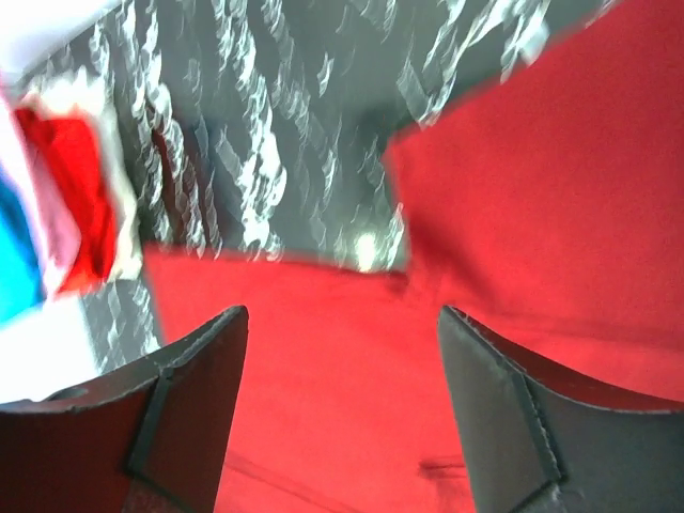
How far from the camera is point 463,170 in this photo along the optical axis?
9.64 inches

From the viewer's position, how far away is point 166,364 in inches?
3.61

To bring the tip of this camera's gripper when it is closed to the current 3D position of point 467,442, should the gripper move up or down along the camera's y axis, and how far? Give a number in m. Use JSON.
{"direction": "down", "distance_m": 0.032}

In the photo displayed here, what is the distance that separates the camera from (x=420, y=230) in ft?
0.890

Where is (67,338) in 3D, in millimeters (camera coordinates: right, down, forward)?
(-486, 135, 722)

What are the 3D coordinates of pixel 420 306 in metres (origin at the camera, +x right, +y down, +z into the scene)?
(0.051, 0.031, 0.287)

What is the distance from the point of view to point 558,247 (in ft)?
0.736

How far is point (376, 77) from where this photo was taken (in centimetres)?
26.8

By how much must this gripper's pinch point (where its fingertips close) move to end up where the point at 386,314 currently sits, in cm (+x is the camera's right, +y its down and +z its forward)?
(3.1, 2.0, 15.8)

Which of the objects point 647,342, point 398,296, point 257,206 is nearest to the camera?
point 647,342

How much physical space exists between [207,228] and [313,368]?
0.174 metres

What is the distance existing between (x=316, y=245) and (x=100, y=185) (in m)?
0.293

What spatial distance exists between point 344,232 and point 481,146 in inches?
4.66

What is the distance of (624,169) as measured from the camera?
7.77 inches

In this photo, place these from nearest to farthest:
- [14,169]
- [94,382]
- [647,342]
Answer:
[94,382] → [647,342] → [14,169]

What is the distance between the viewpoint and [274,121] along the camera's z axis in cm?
33.0

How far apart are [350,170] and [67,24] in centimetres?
40.3

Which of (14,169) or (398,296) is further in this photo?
(14,169)

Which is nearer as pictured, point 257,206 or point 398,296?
point 398,296

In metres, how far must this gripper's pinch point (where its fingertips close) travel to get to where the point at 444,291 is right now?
0.139

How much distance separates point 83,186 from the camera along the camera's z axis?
17.87 inches

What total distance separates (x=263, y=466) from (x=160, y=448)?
0.422m

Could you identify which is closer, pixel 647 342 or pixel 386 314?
pixel 647 342

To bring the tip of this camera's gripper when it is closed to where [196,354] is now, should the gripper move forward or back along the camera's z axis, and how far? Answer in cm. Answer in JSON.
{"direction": "back", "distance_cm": 5.0}

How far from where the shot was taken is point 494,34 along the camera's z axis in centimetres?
22.0

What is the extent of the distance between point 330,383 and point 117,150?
0.367 m

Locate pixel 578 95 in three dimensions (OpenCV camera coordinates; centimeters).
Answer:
(11.3, -8.1, 20.2)
